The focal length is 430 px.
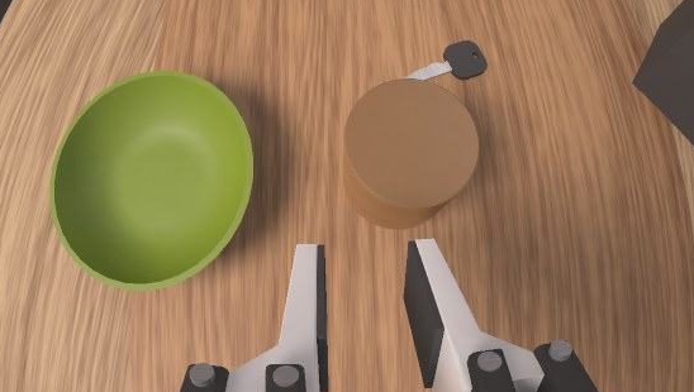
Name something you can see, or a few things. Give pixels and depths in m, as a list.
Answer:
- cylinder (407, 152): 0.158 m
- bowl (151, 180): 0.202 m
- key (455, 64): 0.221 m

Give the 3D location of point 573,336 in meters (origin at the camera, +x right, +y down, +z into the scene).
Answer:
(0.114, 0.073, 0.191)

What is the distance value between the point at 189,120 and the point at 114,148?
0.04 metres

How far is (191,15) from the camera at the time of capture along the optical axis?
0.23m

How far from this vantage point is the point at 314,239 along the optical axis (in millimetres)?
201

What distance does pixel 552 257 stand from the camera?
200mm

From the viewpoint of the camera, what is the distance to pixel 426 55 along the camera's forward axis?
0.738ft

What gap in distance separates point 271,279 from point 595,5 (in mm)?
267

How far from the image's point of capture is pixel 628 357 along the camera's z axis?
187mm

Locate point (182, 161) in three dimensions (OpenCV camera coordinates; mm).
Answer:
(-83, -17, 204)

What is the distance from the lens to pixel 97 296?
0.628 feet

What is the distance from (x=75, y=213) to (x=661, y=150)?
1.083ft

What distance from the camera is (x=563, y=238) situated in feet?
0.66

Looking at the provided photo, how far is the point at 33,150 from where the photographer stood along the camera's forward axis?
20.9 centimetres
